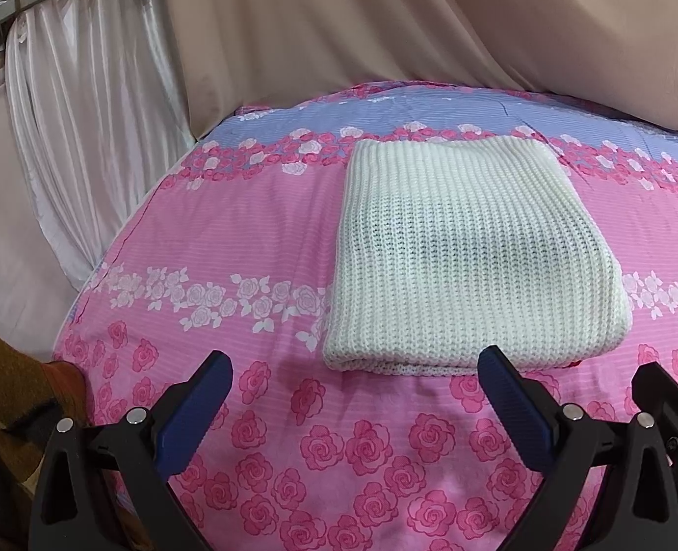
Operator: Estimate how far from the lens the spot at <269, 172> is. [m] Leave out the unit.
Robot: 0.405
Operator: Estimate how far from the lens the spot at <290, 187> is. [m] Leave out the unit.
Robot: 0.376
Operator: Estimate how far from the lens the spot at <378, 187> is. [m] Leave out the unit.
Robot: 0.245
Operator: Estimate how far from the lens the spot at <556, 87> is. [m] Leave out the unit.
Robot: 0.451
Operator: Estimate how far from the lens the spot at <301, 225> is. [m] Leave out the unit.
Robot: 0.326
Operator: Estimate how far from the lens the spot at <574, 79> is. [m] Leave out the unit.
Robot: 0.392
